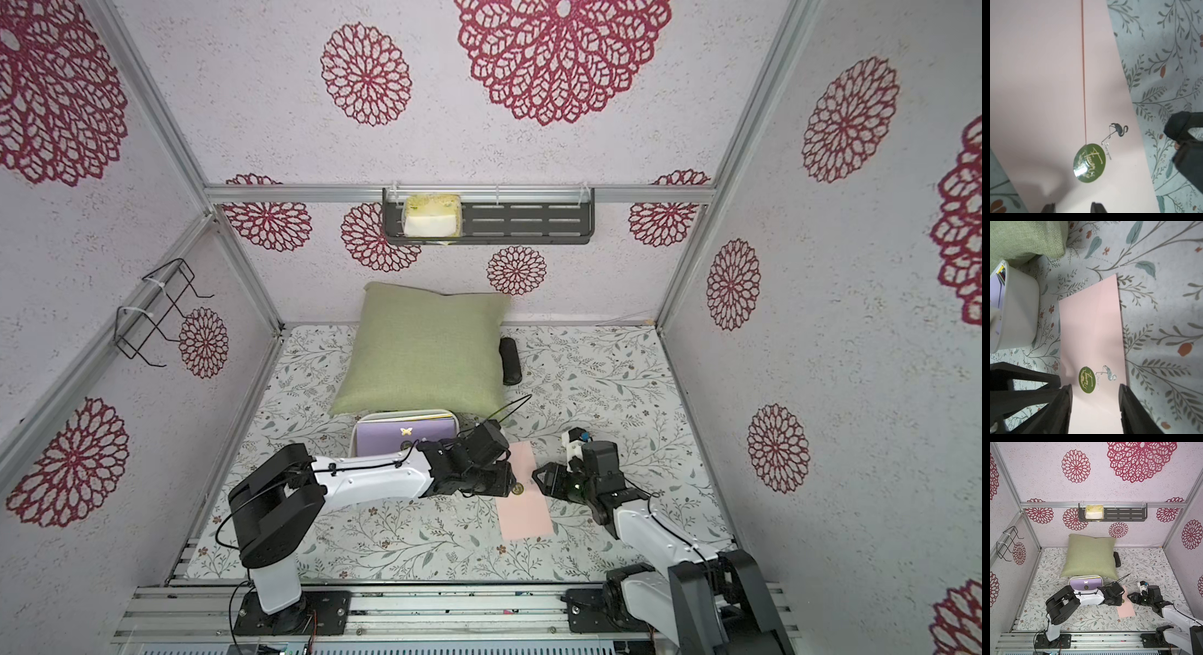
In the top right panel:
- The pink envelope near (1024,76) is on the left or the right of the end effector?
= left
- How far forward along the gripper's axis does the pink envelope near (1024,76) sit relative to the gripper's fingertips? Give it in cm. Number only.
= 2.4
